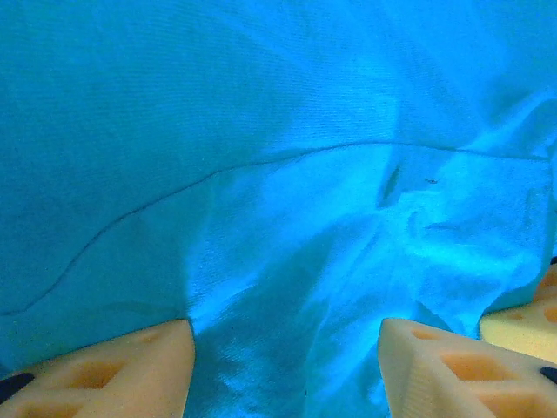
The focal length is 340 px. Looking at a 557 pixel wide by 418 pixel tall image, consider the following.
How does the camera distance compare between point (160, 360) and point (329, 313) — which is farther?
point (329, 313)

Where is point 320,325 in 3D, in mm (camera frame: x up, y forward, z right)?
(-35, 103, 13)

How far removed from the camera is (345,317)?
108 millimetres

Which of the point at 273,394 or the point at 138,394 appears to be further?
the point at 273,394

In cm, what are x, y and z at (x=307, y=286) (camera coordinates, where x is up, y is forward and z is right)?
(-2.2, 9.6, 0.8)

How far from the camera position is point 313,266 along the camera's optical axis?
3.79 inches

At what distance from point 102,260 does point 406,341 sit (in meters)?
0.070

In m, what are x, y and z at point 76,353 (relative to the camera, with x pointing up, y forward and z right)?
(-0.031, 0.072, -0.043)

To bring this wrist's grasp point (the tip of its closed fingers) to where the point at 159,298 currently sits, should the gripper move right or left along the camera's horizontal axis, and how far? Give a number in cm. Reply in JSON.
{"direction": "left", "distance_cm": 3.0}

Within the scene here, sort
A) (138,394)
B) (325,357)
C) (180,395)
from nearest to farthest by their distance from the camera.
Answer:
(138,394) < (180,395) < (325,357)

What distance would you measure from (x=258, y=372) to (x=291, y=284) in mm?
27

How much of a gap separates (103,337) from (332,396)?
0.075 meters

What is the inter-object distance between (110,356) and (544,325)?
13.4 cm

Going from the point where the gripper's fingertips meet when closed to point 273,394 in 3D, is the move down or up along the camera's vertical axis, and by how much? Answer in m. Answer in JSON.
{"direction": "down", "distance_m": 0.019}

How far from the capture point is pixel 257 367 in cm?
9.6

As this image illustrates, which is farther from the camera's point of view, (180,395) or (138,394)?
(180,395)

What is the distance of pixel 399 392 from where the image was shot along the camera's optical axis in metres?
0.078

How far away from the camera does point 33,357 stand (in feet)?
0.230

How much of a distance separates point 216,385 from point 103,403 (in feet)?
0.137

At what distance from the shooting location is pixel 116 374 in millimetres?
69

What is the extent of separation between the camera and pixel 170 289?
0.081 metres

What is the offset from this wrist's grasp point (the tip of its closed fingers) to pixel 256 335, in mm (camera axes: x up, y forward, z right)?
(0, 0, -8)

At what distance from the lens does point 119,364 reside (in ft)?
0.234

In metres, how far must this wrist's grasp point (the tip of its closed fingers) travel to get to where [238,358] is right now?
0.014

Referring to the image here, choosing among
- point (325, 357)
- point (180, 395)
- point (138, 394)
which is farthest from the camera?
point (325, 357)

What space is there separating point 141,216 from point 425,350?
2.67 inches

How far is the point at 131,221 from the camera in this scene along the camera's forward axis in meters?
0.077
